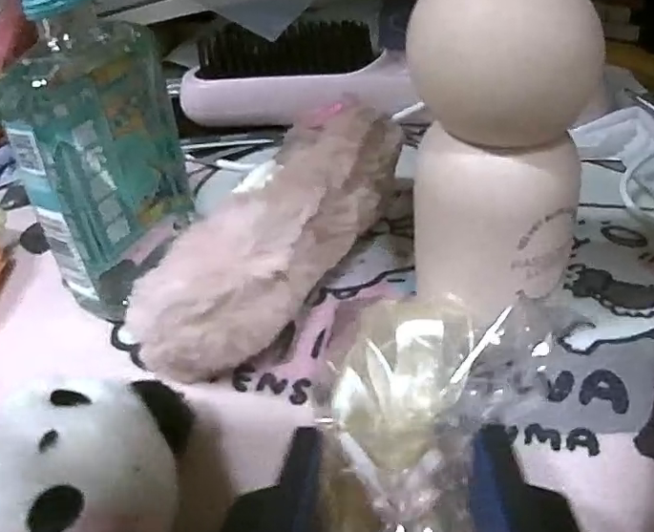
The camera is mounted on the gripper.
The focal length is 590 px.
Verify: point (631, 152) has smaller depth from the camera than point (597, 434). (Y/N)
N.
Estimate the distance from the camera to point (13, 411). (in meters) A rough figure will do. Just the number.
0.12
what is distance of point (59, 8) to the camera
(in meters) A rough figure will do. Just the number.
0.13
At what distance from the camera does point (263, 20) appear? (in meters) A rough figure will do. Just the number.
0.25
please estimate depth for point (634, 426)
(in meters) A rough figure will do. Just the number.
0.13
From where this photo was taken, how far away is point (563, 83)? (in meters) A rough figure will do. Just the number.
0.10
Distance from point (634, 426) to point (563, 83)? (in meters) A rough figure will do. Just the number.
0.09
